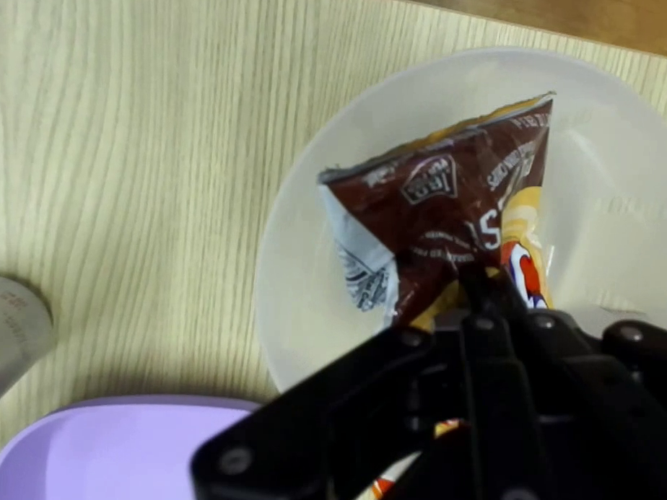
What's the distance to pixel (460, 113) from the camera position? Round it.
It's 26cm away.
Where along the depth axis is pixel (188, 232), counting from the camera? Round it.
30cm, roughly.
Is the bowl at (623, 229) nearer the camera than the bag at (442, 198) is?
No
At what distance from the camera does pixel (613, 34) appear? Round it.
About 92cm from the camera.
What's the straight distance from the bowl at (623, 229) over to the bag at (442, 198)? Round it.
The distance is about 18cm.
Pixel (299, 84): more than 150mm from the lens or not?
Yes
